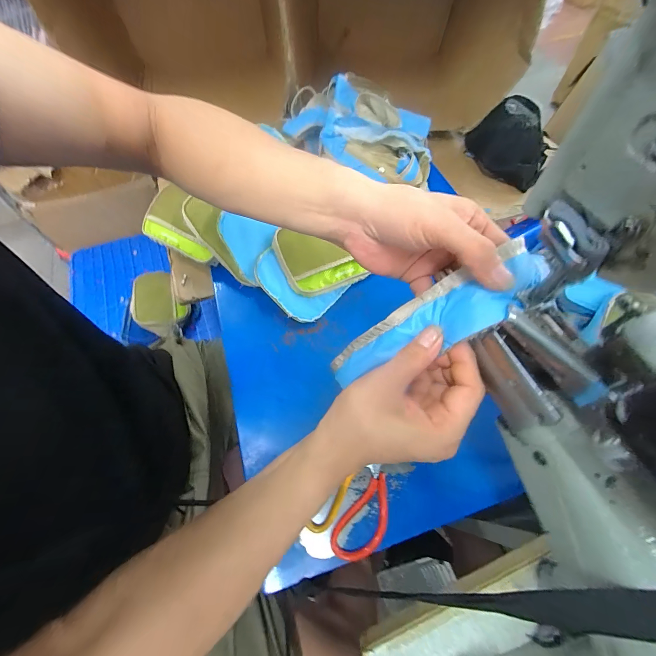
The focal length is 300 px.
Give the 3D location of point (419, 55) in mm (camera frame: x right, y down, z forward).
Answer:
(334, -991, 1087)

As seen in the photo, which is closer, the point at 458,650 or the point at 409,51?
the point at 458,650

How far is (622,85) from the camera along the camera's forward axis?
0.350ft

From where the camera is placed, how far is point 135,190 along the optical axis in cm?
103.5

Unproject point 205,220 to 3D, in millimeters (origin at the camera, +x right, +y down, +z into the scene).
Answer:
(-209, -183, 510)

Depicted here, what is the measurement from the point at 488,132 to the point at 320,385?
0.80m

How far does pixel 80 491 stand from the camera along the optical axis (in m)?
0.22

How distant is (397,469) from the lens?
0.40 meters

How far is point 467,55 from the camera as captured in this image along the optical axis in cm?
101.8

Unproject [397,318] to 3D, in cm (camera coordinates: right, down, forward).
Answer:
(5.9, -0.8, 25.5)

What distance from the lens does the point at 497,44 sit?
0.95 meters

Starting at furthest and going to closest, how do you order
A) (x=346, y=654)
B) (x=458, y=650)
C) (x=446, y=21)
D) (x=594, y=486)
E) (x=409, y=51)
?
1. (x=409, y=51)
2. (x=446, y=21)
3. (x=346, y=654)
4. (x=458, y=650)
5. (x=594, y=486)

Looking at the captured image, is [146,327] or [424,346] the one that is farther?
[146,327]

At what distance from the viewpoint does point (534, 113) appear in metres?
0.72

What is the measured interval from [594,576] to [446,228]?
0.743 ft

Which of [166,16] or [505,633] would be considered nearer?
[505,633]

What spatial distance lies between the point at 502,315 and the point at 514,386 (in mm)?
48

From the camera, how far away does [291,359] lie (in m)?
0.50

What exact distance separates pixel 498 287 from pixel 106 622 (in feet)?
1.13

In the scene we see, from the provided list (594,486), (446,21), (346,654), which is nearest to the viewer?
(594,486)

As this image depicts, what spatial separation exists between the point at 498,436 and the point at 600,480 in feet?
0.90

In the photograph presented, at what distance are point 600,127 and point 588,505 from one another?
0.20 m

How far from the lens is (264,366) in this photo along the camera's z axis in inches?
20.08
